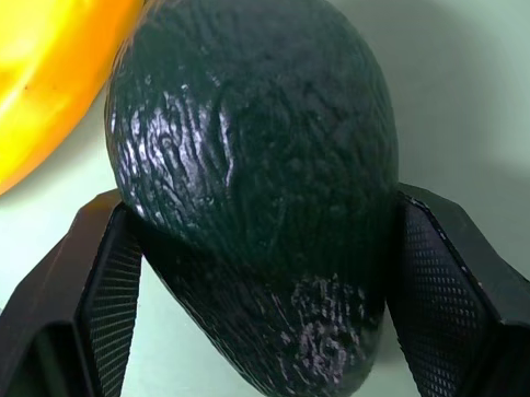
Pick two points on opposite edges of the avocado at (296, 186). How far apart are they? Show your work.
Real size ≈ 4.9 cm
Endpoints: (118, 186), (395, 186)
Apparent size = 395 − 118 = 277 px
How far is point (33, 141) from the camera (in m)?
0.131
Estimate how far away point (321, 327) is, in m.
0.071
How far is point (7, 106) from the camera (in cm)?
12.5
